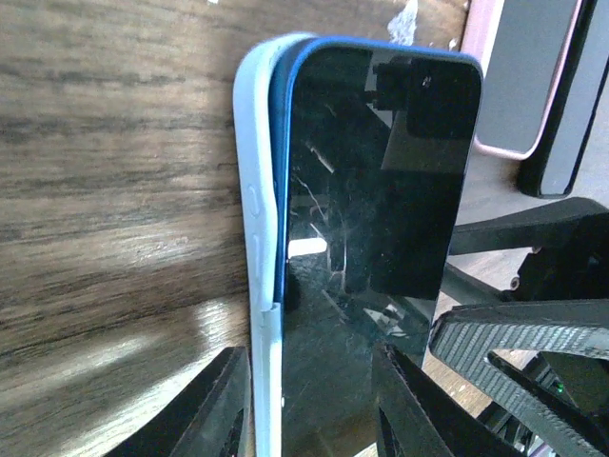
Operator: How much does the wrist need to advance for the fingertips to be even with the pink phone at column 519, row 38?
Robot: roughly 0.094 m
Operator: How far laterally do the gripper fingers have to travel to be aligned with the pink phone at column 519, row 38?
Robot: right by 0.083 m
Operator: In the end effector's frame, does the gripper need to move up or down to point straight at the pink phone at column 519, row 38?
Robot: up
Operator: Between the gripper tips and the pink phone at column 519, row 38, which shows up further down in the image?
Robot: the gripper tips
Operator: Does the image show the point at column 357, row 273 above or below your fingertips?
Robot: above
